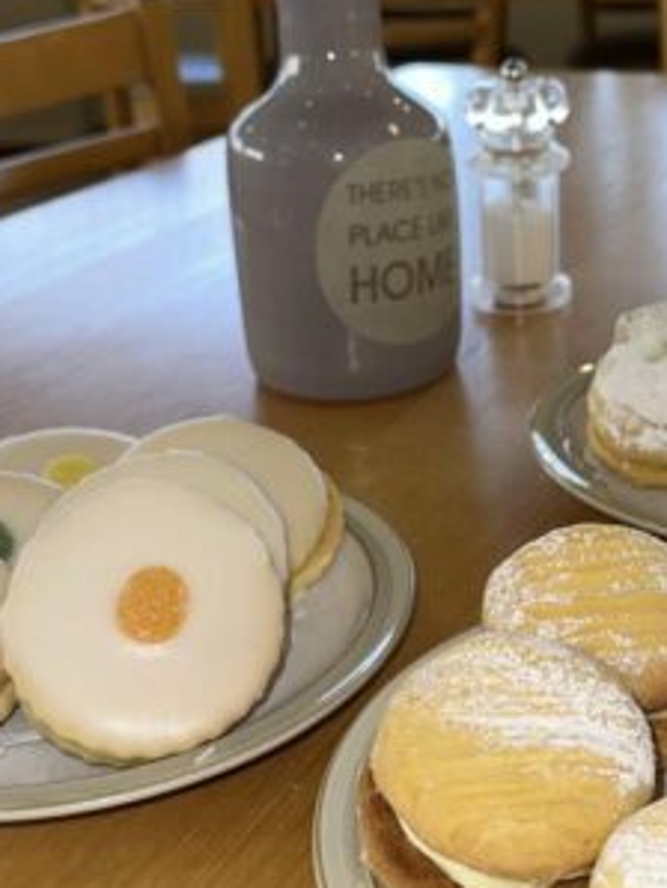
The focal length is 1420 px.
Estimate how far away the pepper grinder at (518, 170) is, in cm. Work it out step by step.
Endpoints: (515, 59), (518, 312)
Actual size ~ 18.2 cm
Size in the image = sqrt((518 - 515)**2 + (312 - 59)**2) = 253 px
Depth = focal length * actual size / size in the image = 1420 * 18.2 / 253 = 102.2 cm
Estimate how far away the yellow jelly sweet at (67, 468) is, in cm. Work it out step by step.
Endpoints: (50, 481), (88, 456)
Actual size ~ 2.1 cm
Size in the image = sqrt((88 - 50)**2 + (481 - 456)**2) = 45 px
Depth = focal length * actual size / size in the image = 1420 * 2.1 / 45 = 66.3 cm
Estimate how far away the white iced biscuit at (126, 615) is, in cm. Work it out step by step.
Endpoints: (142, 473), (142, 762)
Actual size ~ 10.4 cm
Size in the image = 762 - 473 = 289 px
Depth = focal length * actual size / size in the image = 1420 * 10.4 / 289 = 51.1 cm
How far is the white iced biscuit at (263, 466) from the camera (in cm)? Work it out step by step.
Endpoints: (157, 429), (320, 576)
Actual size ~ 9.5 cm
Size in the image = sqrt((320 - 157)**2 + (576 - 429)**2) = 219 px
Depth = focal length * actual size / size in the image = 1420 * 9.5 / 219 = 61.6 cm
